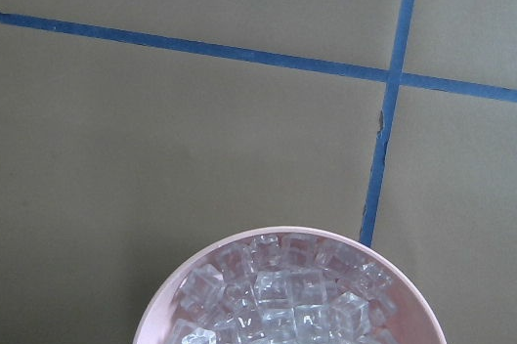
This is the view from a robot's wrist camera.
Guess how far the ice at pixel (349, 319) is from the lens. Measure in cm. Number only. 31.5
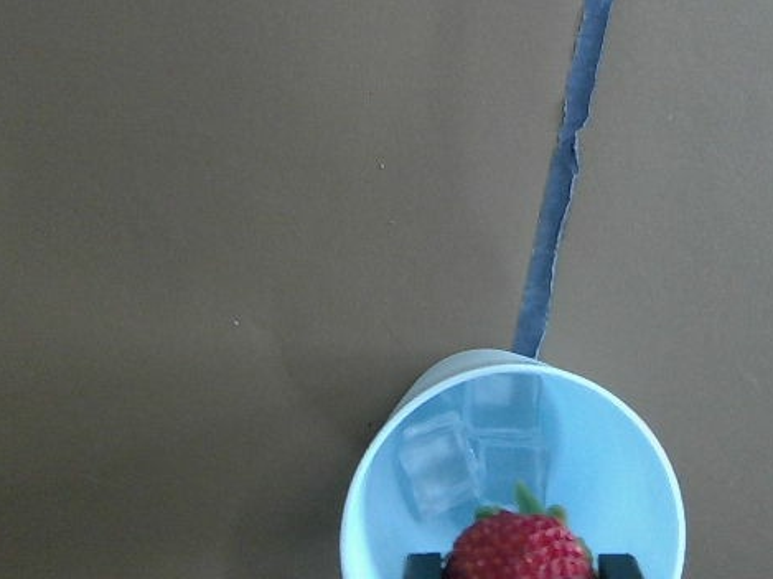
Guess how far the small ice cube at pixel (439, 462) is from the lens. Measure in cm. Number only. 24.6
